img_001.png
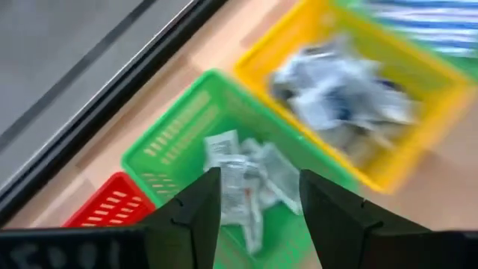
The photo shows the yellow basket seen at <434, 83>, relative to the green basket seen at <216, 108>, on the right.
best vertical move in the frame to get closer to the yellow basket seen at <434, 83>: up
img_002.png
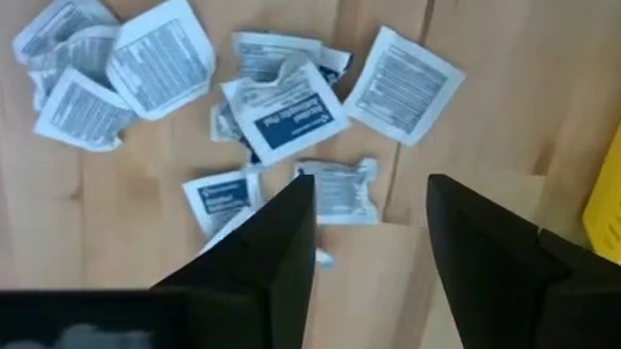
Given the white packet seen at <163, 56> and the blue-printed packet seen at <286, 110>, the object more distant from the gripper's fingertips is the white packet.
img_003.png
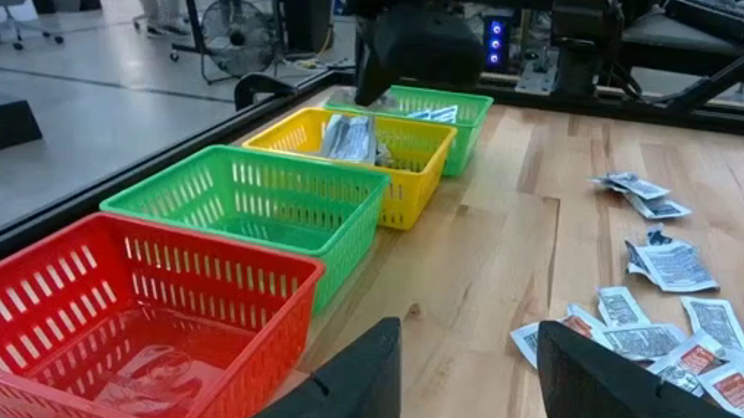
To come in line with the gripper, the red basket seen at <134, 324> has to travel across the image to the right.
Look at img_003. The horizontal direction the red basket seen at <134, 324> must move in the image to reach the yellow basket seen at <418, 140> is right.
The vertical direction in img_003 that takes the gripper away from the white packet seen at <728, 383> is up.
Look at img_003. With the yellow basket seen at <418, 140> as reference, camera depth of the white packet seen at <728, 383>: closer.
